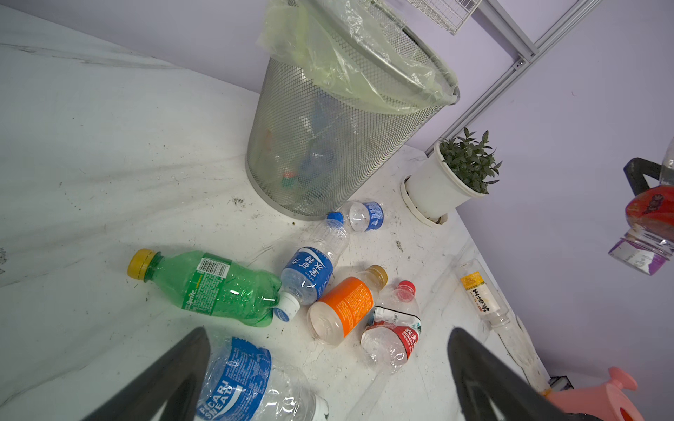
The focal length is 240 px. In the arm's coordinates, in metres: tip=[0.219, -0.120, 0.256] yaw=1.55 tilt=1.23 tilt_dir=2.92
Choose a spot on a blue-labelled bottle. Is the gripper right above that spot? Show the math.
Blue-labelled bottle: at (240, 379)
Where the gripper would land: (231, 391)
Offset right in the image: about 0.007 m
Offset up in the image: about 0.009 m
Image right, in the arm's axes = (cos(yaw), sin(yaw)) = (cos(1.55), sin(1.55)) = (0.021, 1.000)
Image up, in the arm's axes = (-sin(yaw), cos(yaw)) = (-1.000, 0.021)
Move = offset right * image right + offset up * image up = 0.007 * (0.021, 1.000) + 0.009 * (-1.000, 0.021) = (-0.009, 0.007) m
Goal = tip + move = (0.219, -0.120) + (-0.009, 0.007) = (0.210, -0.113) m
Distance to move = sqrt((-0.009)^2 + 0.007^2) = 0.011 m
Lined up (within 0.02 m)? 0.011 < 0.02, so yes
